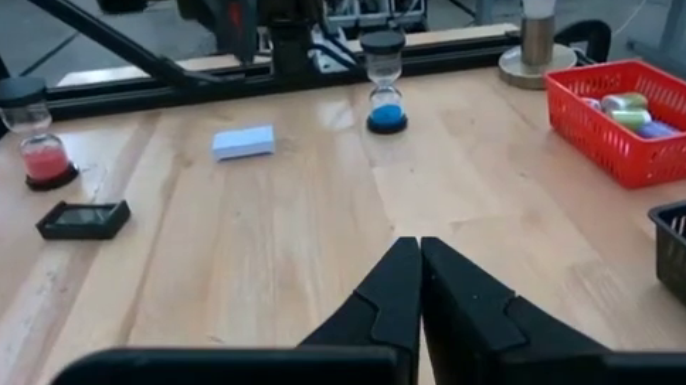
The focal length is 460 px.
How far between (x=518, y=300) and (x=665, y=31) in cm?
326.9

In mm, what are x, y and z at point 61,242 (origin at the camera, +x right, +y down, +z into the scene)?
(-233, 41, 396)

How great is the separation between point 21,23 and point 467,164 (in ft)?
15.467

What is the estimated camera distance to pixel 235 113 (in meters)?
0.571

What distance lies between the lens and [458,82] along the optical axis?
591mm

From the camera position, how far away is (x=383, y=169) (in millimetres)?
441

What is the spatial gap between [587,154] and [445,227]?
0.562 feet

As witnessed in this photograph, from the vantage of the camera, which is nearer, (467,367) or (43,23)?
(467,367)

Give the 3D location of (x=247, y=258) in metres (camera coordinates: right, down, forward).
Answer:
(-0.073, 0.050, 0.359)

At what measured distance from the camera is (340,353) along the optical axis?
3.6 centimetres

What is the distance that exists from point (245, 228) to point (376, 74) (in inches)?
8.15

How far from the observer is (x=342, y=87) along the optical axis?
0.609 metres

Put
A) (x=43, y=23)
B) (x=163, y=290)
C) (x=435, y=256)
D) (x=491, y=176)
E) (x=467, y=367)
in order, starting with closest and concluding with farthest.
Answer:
(x=467, y=367) → (x=435, y=256) → (x=163, y=290) → (x=491, y=176) → (x=43, y=23)

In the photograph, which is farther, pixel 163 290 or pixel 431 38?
pixel 431 38

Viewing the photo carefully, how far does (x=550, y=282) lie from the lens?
309mm

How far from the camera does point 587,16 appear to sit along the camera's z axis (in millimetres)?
3108

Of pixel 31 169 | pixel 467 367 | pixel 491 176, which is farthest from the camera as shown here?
pixel 31 169

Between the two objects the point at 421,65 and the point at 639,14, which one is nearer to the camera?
the point at 421,65

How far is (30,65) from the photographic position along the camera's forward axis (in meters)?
3.114

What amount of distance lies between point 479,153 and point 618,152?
4.85 inches

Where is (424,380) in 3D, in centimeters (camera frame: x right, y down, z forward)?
(4.7, 10.7, 26.2)

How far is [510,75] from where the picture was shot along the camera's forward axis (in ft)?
1.842

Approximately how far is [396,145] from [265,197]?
14.7cm
